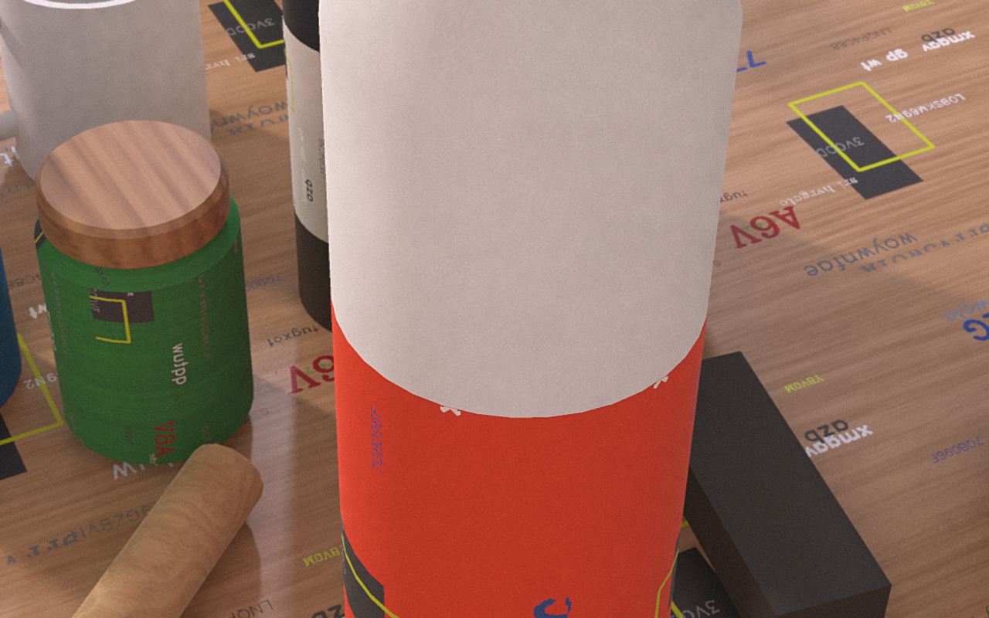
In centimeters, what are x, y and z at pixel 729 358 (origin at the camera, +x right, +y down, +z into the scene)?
(7.6, 1.6, 64.3)

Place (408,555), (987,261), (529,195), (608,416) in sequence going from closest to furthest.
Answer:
(529,195), (608,416), (408,555), (987,261)

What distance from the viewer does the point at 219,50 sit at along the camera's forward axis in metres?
0.81

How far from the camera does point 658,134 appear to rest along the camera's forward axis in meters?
0.39

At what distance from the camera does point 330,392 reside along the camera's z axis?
0.66 meters

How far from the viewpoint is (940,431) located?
651mm

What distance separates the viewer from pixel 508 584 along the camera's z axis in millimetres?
468

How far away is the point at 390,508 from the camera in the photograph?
0.47 m

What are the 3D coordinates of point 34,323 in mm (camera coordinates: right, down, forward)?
(-158, 5, 682)

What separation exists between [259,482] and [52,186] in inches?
4.27

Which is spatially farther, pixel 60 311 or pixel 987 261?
pixel 987 261

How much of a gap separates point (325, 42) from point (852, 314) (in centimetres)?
33.6

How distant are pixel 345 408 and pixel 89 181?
0.511 feet

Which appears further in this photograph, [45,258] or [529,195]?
[45,258]

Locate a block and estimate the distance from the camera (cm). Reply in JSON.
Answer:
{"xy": [770, 508], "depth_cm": 59.4}

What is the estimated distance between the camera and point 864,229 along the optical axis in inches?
28.71

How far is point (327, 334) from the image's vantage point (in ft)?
2.23

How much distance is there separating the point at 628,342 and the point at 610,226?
3.5cm
